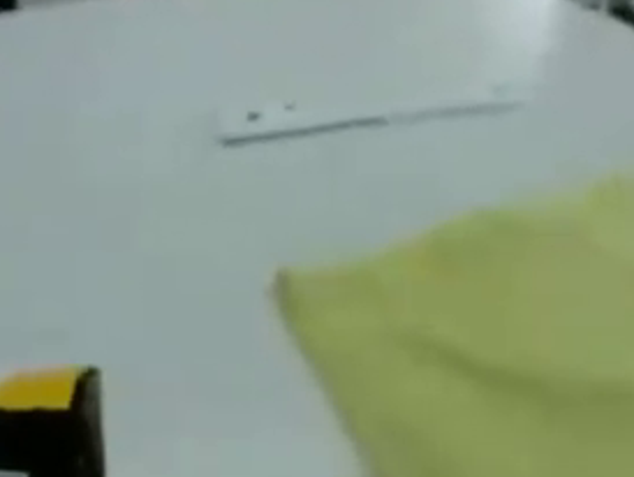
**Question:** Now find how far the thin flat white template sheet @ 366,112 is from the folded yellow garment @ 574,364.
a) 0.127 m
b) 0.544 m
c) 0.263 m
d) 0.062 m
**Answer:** c

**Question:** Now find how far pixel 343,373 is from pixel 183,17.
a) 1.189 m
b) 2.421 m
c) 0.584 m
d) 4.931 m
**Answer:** c

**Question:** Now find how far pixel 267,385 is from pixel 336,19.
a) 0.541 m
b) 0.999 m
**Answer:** a

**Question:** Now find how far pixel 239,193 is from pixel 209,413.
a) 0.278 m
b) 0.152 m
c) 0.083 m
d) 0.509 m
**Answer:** b

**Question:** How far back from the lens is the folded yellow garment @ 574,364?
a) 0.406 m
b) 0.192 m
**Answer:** b

